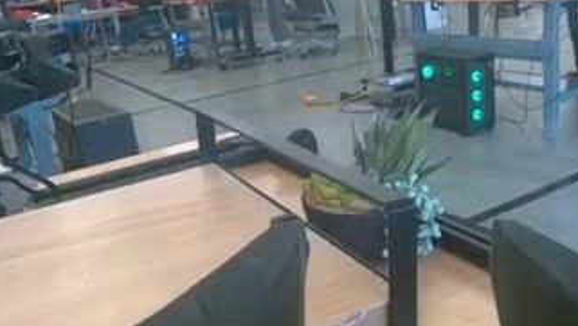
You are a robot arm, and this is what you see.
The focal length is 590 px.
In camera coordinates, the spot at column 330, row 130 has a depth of 369 cm.
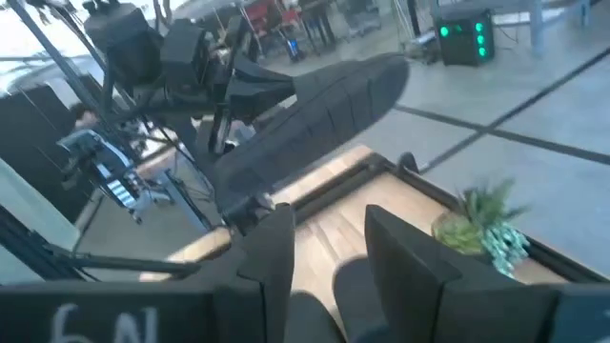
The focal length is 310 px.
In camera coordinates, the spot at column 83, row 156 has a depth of 184 cm.
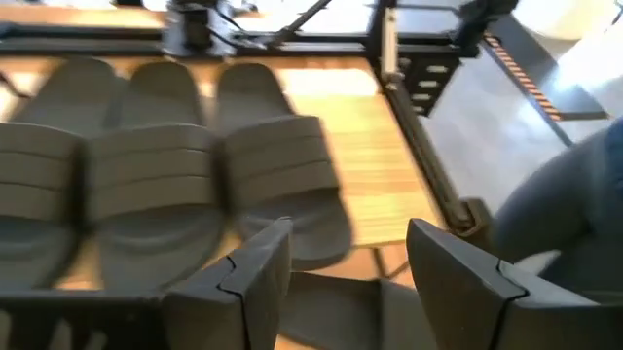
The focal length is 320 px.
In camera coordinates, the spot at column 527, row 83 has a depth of 225 cm.
